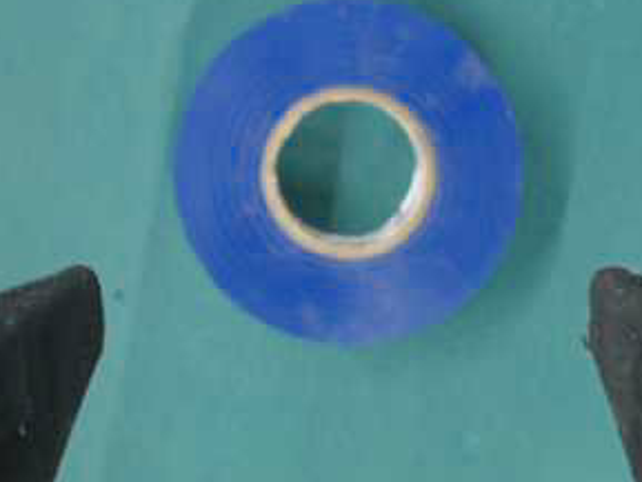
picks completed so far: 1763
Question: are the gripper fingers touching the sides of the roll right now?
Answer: No, both fingers are clear of the roll, with open space on each side.

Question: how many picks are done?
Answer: 1763 picks

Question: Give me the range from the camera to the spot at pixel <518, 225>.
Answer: 12.5 inches

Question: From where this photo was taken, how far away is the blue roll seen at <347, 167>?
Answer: 12.3 inches

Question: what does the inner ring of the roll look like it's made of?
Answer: The tan inner ring looks like cardboard.

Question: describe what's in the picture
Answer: A blue roll of tape lies flat on a green surface, with two dark gripper fingertips at the lower left and right edges.

